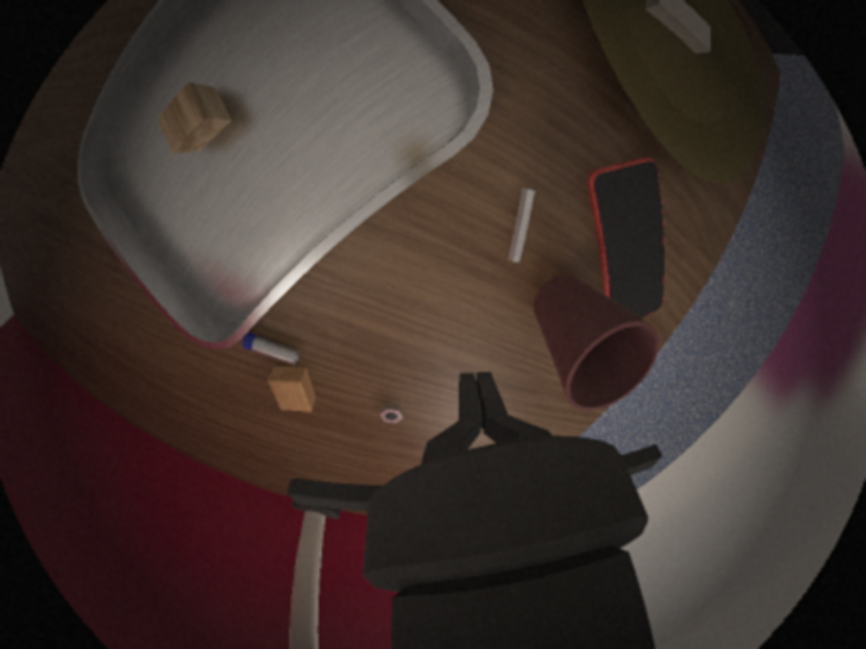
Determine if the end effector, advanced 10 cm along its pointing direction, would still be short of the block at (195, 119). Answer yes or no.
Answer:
No.
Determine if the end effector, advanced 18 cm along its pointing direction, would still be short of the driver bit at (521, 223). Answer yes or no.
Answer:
No.
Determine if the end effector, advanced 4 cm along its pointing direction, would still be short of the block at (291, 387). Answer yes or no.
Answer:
Yes.
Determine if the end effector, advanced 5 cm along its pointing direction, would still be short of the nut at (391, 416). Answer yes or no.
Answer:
Yes.
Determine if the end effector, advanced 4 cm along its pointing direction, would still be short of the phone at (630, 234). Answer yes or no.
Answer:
Yes.
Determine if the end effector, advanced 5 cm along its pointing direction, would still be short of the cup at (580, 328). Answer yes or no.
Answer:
No.
